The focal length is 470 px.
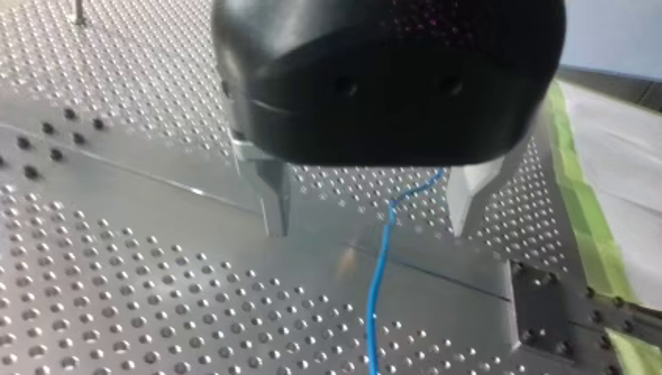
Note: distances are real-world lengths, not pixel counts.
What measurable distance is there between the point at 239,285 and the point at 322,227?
4.07 inches

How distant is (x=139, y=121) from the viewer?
482 mm

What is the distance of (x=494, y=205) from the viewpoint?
20.89 inches

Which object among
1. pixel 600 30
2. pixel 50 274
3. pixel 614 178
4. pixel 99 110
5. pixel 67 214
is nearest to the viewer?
pixel 50 274

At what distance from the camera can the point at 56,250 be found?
336 millimetres

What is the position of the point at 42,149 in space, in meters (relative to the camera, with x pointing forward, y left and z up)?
(0.414, 0.255, 0.046)

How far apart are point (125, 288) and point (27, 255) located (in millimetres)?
71

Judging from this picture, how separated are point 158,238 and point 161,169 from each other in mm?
88

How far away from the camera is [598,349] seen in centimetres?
40.0

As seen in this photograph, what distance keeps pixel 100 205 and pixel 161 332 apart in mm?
131

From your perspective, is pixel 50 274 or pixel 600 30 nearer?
pixel 50 274

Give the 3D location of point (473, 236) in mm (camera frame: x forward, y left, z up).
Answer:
(472, -137, -34)

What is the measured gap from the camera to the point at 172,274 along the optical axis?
34.7cm

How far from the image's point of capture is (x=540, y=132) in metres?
0.723

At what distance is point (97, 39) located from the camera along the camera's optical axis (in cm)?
59.2

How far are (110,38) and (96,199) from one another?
0.313 metres

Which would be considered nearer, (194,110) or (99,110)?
(99,110)

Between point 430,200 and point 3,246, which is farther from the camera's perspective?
point 430,200

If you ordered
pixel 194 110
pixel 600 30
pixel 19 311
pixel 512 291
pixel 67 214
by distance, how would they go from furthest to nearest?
1. pixel 600 30
2. pixel 194 110
3. pixel 512 291
4. pixel 67 214
5. pixel 19 311

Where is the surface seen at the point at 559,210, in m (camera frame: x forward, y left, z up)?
(0.558, -0.262, -0.009)

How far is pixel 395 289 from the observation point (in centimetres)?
39.2

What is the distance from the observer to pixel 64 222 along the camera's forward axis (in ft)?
1.175

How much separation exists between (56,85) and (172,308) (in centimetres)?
31.3
